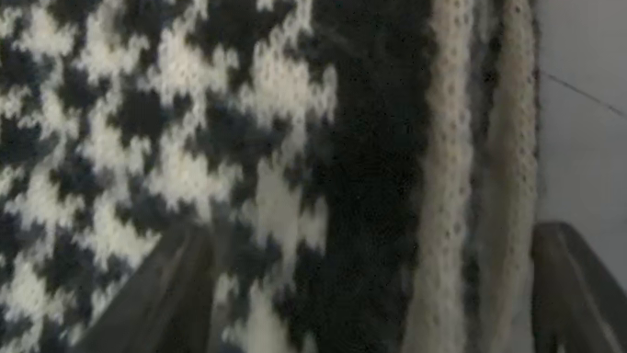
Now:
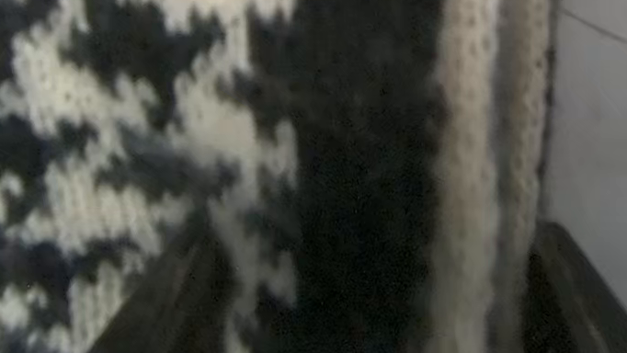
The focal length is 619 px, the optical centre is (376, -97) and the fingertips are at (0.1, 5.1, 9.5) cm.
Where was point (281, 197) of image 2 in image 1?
[321, 134]
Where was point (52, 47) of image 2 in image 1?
[182, 34]
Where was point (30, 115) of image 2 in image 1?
[161, 90]
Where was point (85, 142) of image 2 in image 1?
[185, 112]
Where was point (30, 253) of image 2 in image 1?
[151, 202]
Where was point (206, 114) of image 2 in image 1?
[272, 72]
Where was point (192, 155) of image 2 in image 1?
[254, 115]
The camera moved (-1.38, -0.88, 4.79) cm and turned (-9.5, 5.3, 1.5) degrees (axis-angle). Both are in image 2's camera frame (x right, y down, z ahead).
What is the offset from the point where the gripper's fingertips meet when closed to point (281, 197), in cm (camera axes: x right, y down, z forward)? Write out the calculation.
In image 1: (321, 134)
Lens distortion: small
Without the rotation = (321, 134) rotated by (9.5, -5.3, -1.5) degrees = (271, 27)
Parallax in y = 27 - 197 = -170 px
Pixels from centre = 27 - (-97) = 124 px
Depth = (focal length * move down - pixels from centre * move ahead) / parallax = (619 * (-0.88) - 124 * 4.79) / (-170) = (-544.72 - 593.96) / (-170) = -1138.68 / (-170) = 6.7 cm
Right of the camera ~ -1.0 cm
Down from the camera ~ 3.0 cm
From the fingertips = (right, down, depth) - fingertips = (-1.0, 3.0, 6.7) - (0.1, 5.1, 9.5) = (-1.1, -2.1, -2.8) cm
Would the fingertips close on that exact spot? no
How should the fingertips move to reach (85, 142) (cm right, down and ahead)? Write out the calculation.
In image 1: (185, 112)
Lens distortion: small
Without the rotation = (185, 112) rotated by (9.5, -5.3, -1.5) degrees = (134, 13)
Parallax in y = 13 - 142 = -129 px
Pixels from centre = 13 - (-97) = 110 px
Depth = (focal length * move down - pixels from centre * move ahead) / parallax = (619 * (-0.88) - 110 * 4.79) / (-129) = (-544.72 - 526.9) / (-129) = -1071.62 / (-129) = 8.3 cm
Right of the camera ~ -3.9 cm
Down from the camera ~ 3.0 cm
From the fingertips = (right, down, depth) - fingertips = (-3.9, 3.0, 8.3) - (0.1, 5.1, 9.5) = (-4.0, -2.1, -1.2) cm
Would the fingertips close on that exact spot? no
